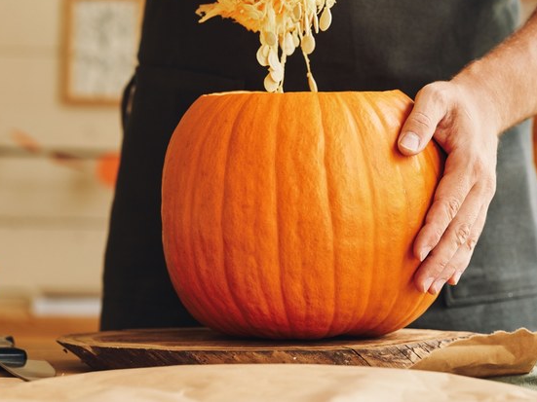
At what distance from the camera does the knife located at <14, 359> appear?
Options: 2.5 m | 0.7 m | 1.3 m
1.3 m

From the camera, how far is the orange pumpkin located at <295, 212>?
Options: 0.9 m | 1.3 m
1.3 m

How far back from the lens is the surface at <149, 303>?
Options: 0.9 m | 5.4 m | 1.7 m | 3.0 m
1.7 m

Camera-to-surface at <311, 268> range?
Options: 0.6 m | 1.3 m | 0.1 m | 0.3 m
1.3 m

Is the surface at <251, 2> nearer the camera than the surface at <129, 181> is?
Options: No | Yes
Yes

